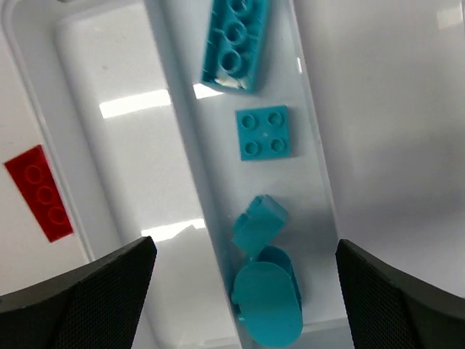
| the long brick @ x=235, y=43 sideways correction | 8 mm left. |
| fingertip advance needed to reach the red brick @ x=39, y=204 | 66 mm. |
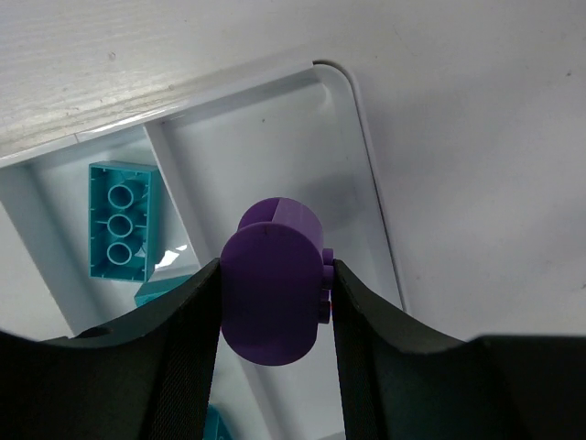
| the rounded purple lego @ x=270, y=293 sideways correction | 1 mm left. |
